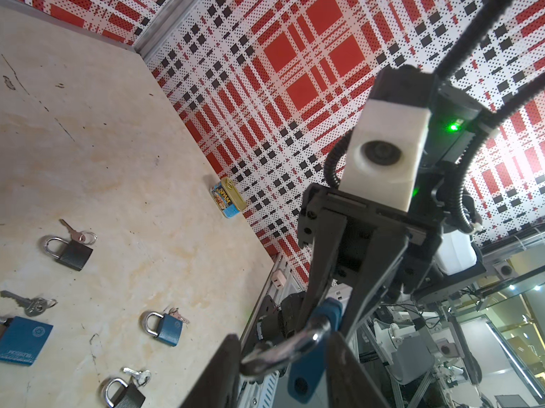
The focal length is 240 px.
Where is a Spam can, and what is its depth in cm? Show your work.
Location: (232, 204)
Edges: (217, 183), (237, 213)
Span in the image = √((237 − 217)² + (213 − 183)²) = 36 px
Physical span ≈ 9.3 cm
Depth = focal length × physical span ÷ span in the image = 240 × 9.3 ÷ 36 = 62.0 cm
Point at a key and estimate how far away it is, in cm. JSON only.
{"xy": [141, 375], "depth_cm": 32.6}
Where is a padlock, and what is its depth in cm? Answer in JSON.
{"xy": [18, 346], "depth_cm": 23.9}
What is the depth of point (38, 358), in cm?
25.6
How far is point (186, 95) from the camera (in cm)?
75.3
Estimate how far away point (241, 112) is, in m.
0.735
